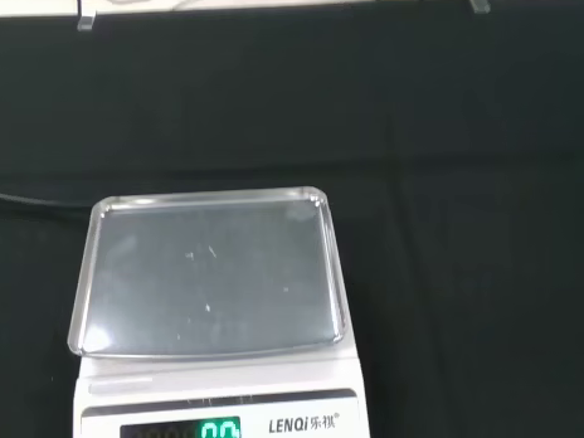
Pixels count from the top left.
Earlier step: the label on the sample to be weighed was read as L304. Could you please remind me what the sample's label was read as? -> L304
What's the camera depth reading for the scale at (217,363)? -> 50.1 cm
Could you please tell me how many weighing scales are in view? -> One
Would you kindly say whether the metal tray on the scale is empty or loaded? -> The metal tray is empty.
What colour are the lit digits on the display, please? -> Green-white
